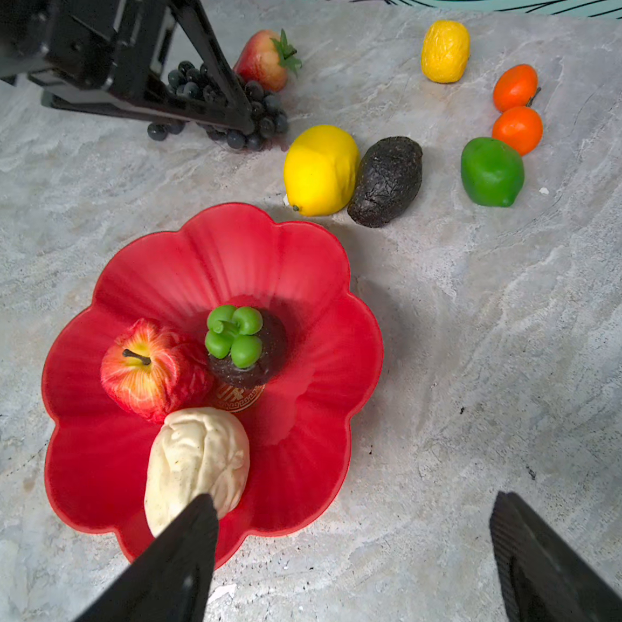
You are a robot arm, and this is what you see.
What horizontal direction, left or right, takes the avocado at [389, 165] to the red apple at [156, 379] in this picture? Left.
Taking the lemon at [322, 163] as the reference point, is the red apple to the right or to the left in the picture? Left.
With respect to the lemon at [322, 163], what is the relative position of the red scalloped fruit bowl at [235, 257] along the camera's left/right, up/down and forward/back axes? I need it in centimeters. Left: 8 cm, then down: 8 cm, then forward: 1 cm.
